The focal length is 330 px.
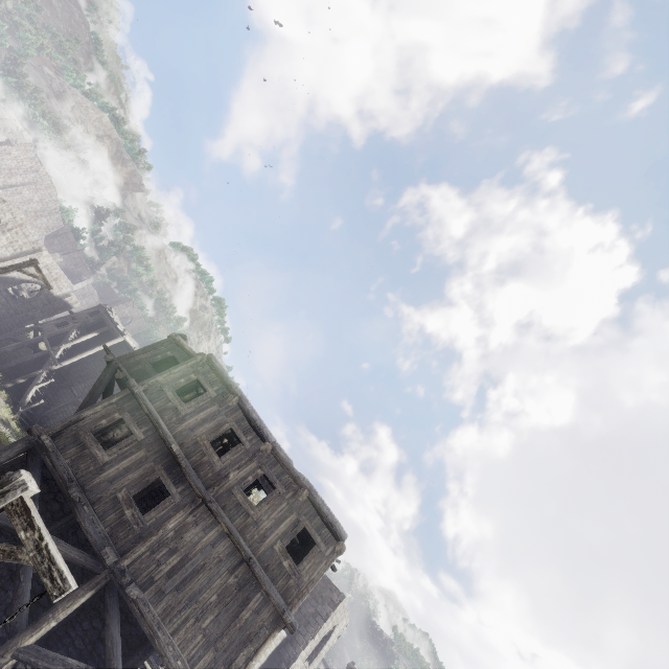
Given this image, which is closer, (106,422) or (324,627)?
(106,422)

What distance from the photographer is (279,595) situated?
35.1ft

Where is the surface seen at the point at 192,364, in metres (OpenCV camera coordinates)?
(-5.61, 1.18, 13.26)

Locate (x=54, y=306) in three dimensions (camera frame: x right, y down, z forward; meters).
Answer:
(-29.75, -2.95, 35.59)

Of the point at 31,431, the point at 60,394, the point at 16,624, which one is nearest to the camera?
the point at 16,624

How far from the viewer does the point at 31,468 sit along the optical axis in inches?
395

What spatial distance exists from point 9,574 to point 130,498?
4.27m

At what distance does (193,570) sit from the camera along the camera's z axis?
403 inches

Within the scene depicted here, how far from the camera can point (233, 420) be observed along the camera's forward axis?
41.8 ft

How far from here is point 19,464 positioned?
37.7 ft

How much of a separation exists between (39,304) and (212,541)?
37594 mm

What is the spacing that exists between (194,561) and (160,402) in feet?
17.3

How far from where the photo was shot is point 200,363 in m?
13.4

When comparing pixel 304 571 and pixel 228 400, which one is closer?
pixel 304 571

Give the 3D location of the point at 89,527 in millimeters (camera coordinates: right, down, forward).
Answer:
(-7151, 5626, 9758)

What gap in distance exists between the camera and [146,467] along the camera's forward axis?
11.1 metres

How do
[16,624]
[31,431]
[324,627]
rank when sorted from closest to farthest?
1. [16,624]
2. [31,431]
3. [324,627]

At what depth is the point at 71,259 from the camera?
194 ft

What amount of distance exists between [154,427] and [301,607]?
72.4 ft

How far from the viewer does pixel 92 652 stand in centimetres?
1016

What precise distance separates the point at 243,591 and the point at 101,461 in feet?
19.7

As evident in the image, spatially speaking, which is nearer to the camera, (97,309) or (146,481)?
(146,481)

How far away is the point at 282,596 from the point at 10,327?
129 ft
